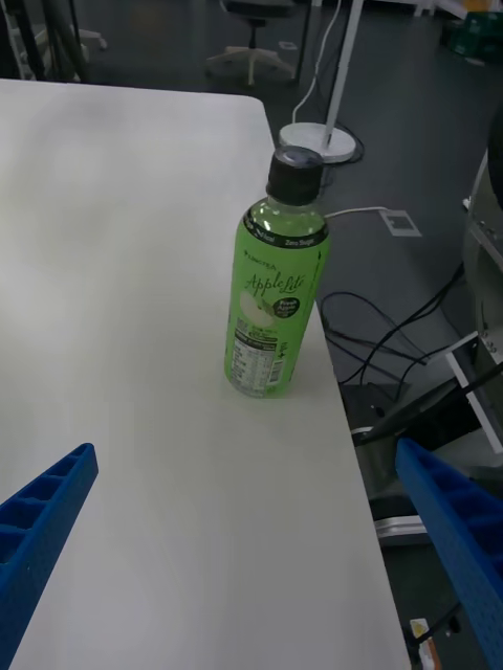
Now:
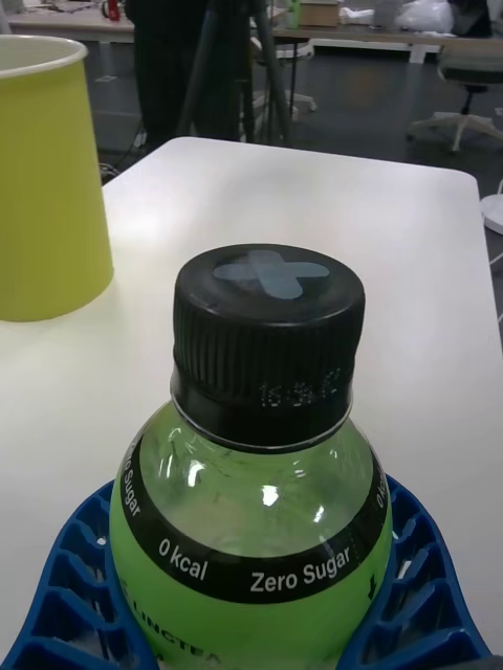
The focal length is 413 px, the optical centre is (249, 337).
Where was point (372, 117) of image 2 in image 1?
[167, 54]
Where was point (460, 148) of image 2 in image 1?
[254, 81]
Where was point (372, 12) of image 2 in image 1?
out of view
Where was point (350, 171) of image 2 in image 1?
[155, 103]
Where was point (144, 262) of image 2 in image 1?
out of view
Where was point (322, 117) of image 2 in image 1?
[115, 56]
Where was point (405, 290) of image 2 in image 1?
[221, 196]
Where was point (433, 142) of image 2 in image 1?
[230, 78]
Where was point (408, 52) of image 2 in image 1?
out of view
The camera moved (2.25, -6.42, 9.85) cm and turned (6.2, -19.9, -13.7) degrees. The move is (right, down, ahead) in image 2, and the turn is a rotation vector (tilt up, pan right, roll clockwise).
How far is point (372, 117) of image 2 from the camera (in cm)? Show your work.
In image 1: (167, 54)
Lens distortion: small
Corrected for the turn = (167, 54) rotated by (-6.2, 19.9, 13.7) degrees = (373, 117)
Parallax in x = 373 − 372 = 1 px, too small to triangulate
Estimated depth ≈ 346.1 cm
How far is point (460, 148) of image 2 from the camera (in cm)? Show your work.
In image 1: (254, 81)
Lens distortion: small
Corrected for the turn = (254, 81) rotated by (-6.2, 19.9, 13.7) degrees = (457, 145)
Parallax in x = 457 − 460 = -3 px, too small to triangulate
Estimated depth ≈ 293.2 cm
